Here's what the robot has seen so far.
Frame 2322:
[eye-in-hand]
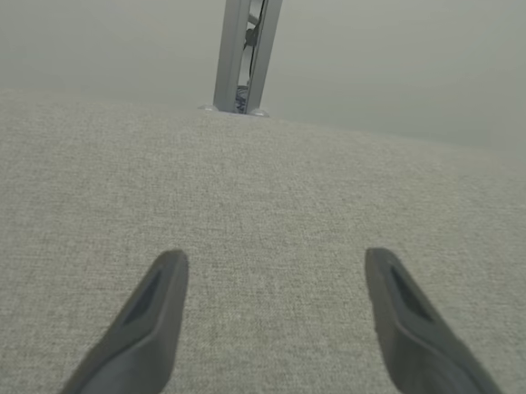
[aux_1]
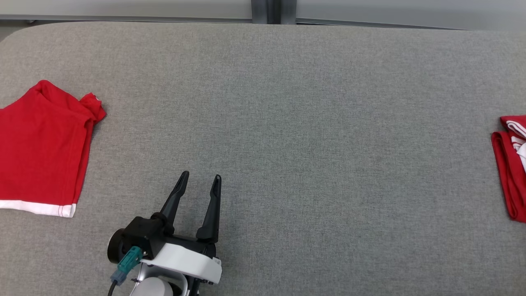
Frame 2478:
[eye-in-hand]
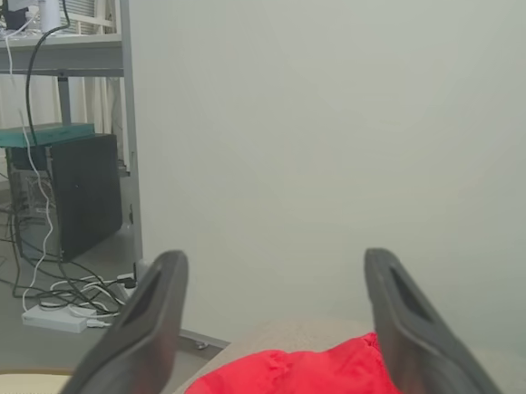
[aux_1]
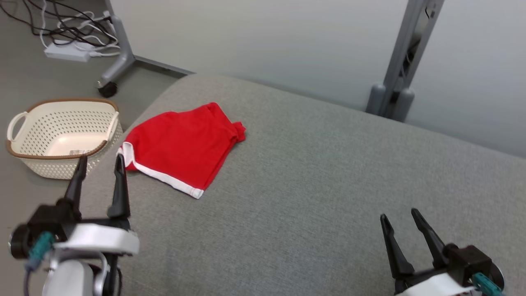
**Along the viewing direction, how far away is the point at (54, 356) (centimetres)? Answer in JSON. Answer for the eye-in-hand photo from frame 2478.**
{"value_cm": 113.2}

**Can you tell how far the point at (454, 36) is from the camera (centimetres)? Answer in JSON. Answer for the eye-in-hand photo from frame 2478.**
{"value_cm": 67.2}

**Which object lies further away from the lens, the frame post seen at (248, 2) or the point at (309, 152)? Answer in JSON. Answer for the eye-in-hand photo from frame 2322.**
{"value": "frame post seen at (248, 2)"}

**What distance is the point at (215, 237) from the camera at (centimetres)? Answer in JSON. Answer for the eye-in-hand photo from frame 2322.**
{"value_cm": 21.4}

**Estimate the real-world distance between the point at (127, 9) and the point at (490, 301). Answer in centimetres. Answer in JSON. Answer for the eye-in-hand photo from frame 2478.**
{"value_cm": 86.7}

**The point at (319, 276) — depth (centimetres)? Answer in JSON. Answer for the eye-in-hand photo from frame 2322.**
{"value_cm": 20.4}

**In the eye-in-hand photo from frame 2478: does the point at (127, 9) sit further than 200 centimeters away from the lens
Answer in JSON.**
{"value": false}

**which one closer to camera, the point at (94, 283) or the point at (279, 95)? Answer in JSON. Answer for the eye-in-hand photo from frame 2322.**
{"value": "point at (94, 283)"}

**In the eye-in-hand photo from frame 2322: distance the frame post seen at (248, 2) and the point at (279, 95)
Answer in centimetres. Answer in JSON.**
{"value_cm": 14.2}

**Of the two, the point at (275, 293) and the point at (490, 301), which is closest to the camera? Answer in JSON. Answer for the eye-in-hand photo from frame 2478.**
{"value": "point at (490, 301)"}

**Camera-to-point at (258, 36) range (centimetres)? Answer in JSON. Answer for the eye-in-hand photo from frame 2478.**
{"value_cm": 80.6}

